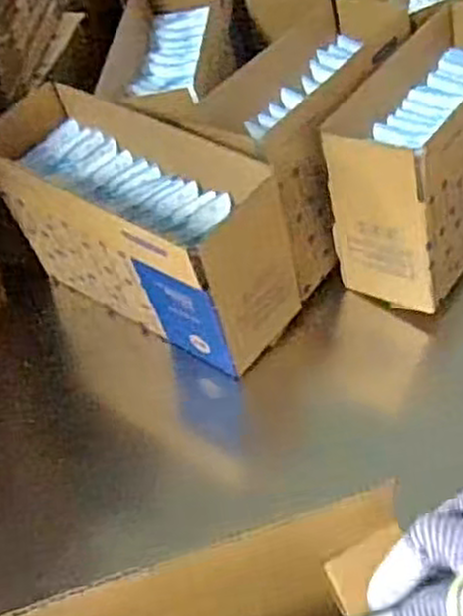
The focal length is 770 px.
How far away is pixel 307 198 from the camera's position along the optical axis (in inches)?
25.89

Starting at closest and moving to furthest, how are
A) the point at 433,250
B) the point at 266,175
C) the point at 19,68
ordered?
1. the point at 266,175
2. the point at 433,250
3. the point at 19,68

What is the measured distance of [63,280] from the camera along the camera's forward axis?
74.2 cm

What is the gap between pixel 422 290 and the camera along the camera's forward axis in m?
0.66

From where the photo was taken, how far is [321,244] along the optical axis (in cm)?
68.6

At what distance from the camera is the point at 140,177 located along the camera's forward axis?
662 mm

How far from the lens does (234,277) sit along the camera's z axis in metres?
0.59

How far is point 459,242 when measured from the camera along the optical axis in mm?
674

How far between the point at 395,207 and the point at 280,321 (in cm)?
14.5

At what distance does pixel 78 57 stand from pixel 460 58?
38.9cm

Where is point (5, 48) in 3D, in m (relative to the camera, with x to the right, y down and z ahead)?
(-0.185, -0.214, 0.663)

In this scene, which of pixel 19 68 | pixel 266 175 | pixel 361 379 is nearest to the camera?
pixel 266 175

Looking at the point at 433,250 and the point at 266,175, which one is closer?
the point at 266,175

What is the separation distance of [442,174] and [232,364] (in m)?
0.23

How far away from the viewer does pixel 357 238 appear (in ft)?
2.17

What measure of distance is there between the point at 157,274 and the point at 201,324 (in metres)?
0.05

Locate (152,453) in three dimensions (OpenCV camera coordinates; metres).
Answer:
(-0.082, 0.155, 0.829)

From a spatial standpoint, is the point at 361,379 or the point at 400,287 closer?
the point at 400,287

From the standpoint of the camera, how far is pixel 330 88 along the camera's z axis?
2.044 ft

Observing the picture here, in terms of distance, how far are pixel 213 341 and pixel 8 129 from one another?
24.4cm

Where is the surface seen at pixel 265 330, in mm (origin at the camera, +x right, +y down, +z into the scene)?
(30, 20, 669)

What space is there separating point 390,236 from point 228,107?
0.19 m

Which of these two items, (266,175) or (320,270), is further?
(320,270)
